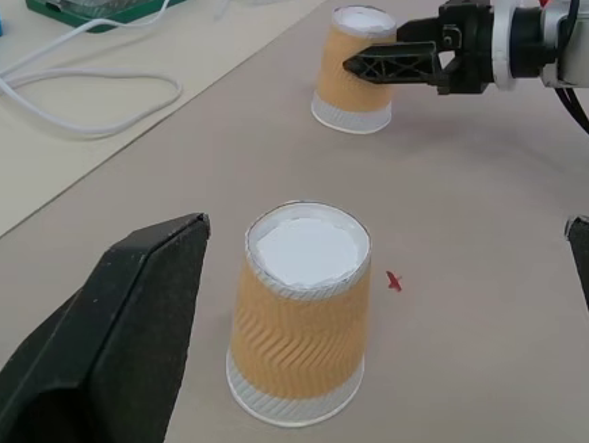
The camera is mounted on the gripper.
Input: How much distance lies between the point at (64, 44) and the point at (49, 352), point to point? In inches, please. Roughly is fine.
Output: 21
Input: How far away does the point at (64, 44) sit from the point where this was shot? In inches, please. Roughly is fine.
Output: 21
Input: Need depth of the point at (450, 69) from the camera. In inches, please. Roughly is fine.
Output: 15
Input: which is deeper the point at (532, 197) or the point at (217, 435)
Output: point at (532, 197)
